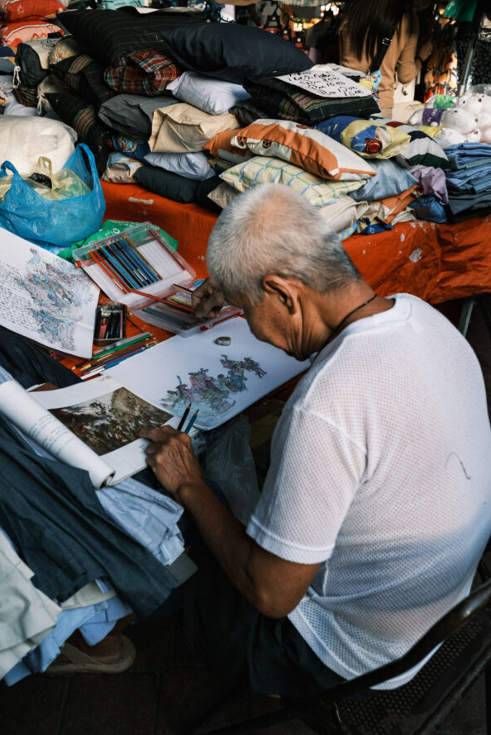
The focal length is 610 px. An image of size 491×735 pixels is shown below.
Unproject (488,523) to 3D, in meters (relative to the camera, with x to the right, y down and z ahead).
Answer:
(0.49, 0.32, 1.24)

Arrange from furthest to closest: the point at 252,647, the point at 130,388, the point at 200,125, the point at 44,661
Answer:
the point at 200,125 → the point at 130,388 → the point at 252,647 → the point at 44,661

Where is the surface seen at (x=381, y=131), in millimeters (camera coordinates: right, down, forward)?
(547, -950, 2483)

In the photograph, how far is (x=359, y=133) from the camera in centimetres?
243

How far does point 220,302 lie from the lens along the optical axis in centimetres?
197

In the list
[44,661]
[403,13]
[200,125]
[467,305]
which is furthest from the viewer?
[403,13]

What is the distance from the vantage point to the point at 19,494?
1.18 metres

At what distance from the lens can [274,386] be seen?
174 cm

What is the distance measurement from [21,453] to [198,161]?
185 cm

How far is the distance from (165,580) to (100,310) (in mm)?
1087

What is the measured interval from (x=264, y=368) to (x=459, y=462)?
0.81 metres

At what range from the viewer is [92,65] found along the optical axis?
3.06 metres

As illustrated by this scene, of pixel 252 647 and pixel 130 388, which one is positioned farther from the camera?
pixel 130 388

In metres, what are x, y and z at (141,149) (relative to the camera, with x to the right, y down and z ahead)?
(-0.50, -1.05, 2.93)

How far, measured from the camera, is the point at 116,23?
9.85 feet

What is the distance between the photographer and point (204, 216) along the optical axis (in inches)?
104

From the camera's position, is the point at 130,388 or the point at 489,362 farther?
the point at 489,362

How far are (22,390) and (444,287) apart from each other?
91.5 inches

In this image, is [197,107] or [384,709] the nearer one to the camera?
[384,709]

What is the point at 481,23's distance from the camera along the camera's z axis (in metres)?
4.81

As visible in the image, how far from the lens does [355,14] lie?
16.7 feet

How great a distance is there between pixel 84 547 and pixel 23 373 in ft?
2.18

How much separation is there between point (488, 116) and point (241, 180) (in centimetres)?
153
